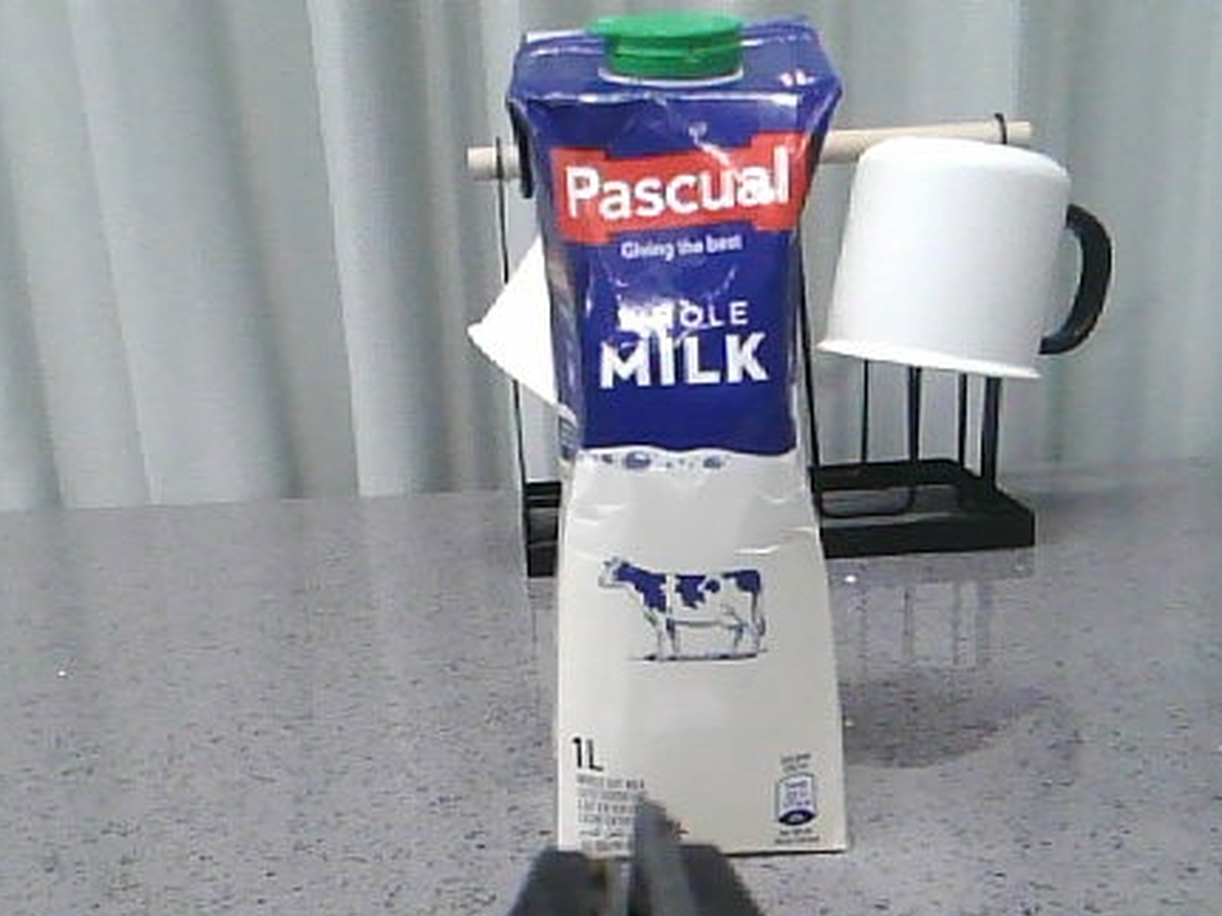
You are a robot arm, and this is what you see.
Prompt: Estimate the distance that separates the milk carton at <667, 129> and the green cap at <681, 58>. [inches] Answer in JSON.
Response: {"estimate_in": 0.7}

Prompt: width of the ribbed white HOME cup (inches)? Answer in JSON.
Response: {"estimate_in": 3.3}

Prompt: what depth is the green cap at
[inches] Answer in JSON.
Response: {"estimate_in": 11.9}

